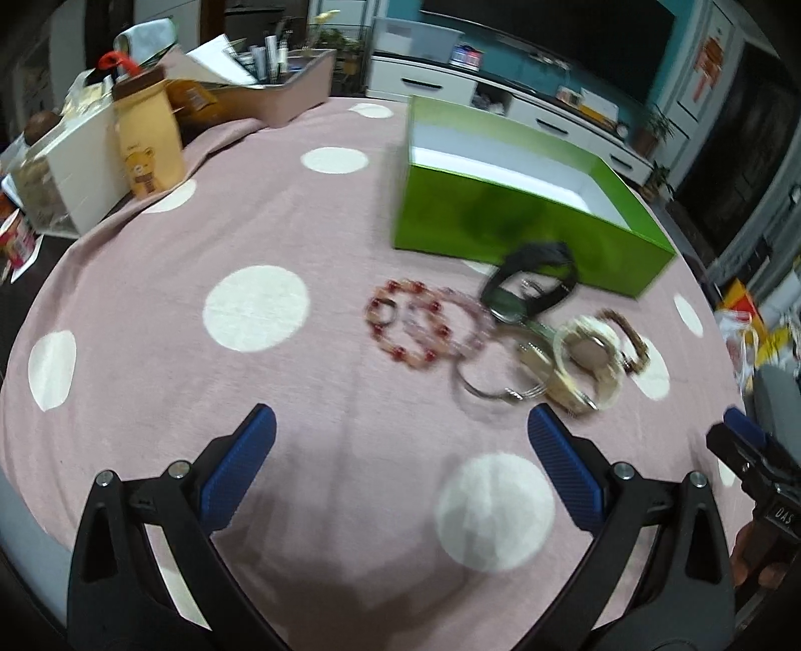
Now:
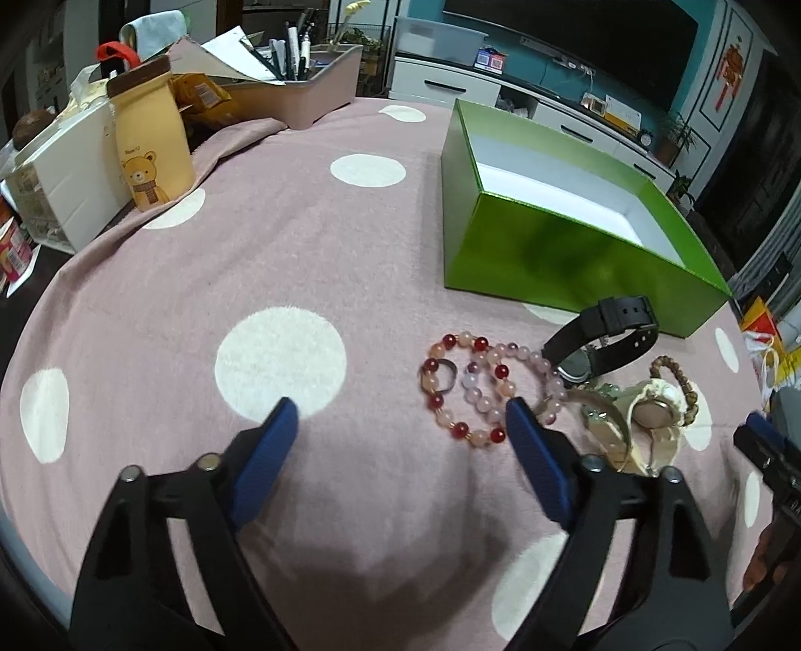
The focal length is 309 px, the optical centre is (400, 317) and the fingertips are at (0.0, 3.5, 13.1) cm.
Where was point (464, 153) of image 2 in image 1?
[407, 137]
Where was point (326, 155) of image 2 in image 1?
[299, 149]
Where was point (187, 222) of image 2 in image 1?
[181, 206]
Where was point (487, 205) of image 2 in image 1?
[414, 174]
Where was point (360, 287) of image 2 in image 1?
[321, 249]
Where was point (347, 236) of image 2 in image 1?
[313, 212]
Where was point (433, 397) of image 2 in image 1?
[376, 327]
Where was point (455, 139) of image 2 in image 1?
[404, 129]
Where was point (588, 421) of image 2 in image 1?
[522, 355]
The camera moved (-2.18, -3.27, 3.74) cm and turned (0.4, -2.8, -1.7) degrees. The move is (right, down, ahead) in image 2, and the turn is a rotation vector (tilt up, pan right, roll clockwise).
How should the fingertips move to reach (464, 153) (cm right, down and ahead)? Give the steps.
Same point in image 1: (407, 137)
Lens distortion: too large to triangulate
Depth ≈ 18.0 cm
Right of the camera ≈ 4.3 cm
Down from the camera ≈ -10.8 cm
Offset = (right, down, depth) - fingertips = (4.3, -10.8, 18.0) - (0.0, 3.5, 13.1) = (4.3, -14.3, 4.9) cm
Between the fingers? no
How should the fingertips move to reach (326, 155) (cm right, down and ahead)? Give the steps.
Same point in image 1: (299, 149)
Lens distortion: too large to triangulate
Depth ≈ 28.0 cm
Right of the camera ≈ -7.6 cm
Down from the camera ≈ -16.6 cm
Offset = (right, down, depth) - fingertips = (-7.6, -16.6, 28.0) - (0.0, 3.5, 13.1) = (-7.6, -20.1, 14.9) cm
Between the fingers? no
